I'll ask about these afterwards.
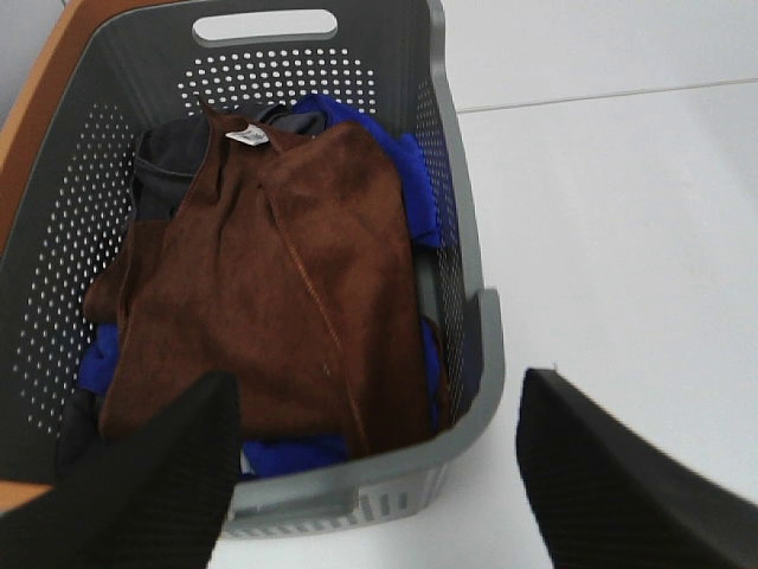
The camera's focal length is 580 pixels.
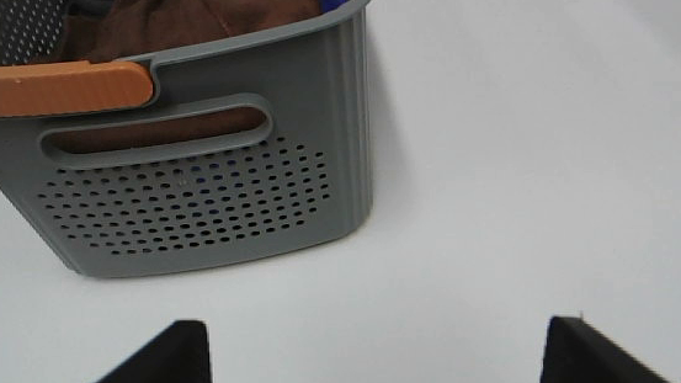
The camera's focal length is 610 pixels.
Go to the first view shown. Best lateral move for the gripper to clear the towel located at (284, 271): right.
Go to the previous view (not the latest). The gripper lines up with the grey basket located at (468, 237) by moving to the right.
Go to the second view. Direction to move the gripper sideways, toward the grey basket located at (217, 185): left.
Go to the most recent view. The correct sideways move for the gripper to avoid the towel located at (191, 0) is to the right.
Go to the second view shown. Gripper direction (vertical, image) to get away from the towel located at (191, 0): down.
